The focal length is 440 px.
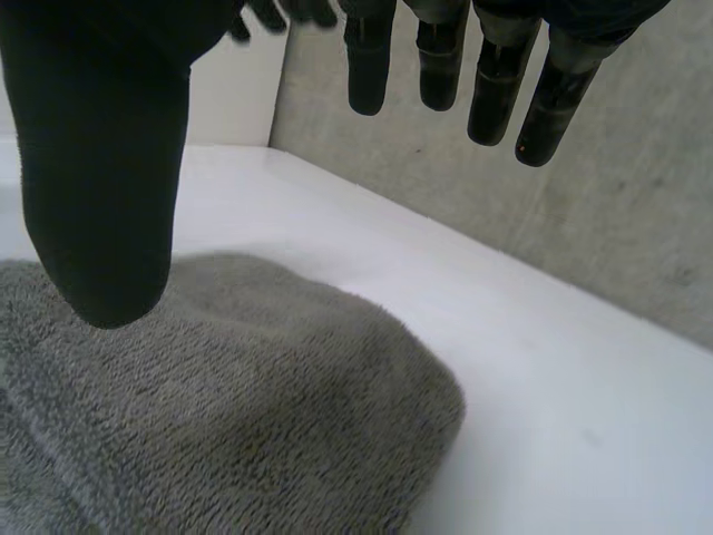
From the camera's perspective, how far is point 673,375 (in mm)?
469

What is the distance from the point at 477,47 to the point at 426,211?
0.872 feet

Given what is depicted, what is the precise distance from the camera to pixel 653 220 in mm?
563

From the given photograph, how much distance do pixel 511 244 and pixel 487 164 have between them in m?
0.131

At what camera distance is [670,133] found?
21.11 inches

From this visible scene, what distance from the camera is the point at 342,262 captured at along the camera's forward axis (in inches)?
20.18

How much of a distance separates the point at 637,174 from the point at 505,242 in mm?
198

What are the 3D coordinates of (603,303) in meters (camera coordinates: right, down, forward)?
(0.347, 0.055, 0.604)

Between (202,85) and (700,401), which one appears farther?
(202,85)

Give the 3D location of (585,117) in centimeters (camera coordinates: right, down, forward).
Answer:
(31.6, -19.8, 59.1)

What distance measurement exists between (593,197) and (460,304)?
10.89 inches

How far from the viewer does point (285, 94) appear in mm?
927

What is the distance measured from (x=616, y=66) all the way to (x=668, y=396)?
407 mm

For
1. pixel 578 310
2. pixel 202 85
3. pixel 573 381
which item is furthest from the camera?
pixel 202 85

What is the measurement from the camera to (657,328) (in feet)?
1.872

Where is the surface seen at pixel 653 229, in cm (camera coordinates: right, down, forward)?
(39.1, -4.5, 56.5)

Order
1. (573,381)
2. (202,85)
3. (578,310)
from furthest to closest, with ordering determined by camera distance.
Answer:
(202,85), (578,310), (573,381)

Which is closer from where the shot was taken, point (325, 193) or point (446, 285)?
point (446, 285)

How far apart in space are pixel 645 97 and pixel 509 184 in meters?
0.198

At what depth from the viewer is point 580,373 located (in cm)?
42.2

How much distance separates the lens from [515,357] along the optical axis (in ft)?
1.368

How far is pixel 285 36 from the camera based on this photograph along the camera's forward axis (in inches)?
34.49

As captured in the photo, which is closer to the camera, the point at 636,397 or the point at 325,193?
the point at 636,397
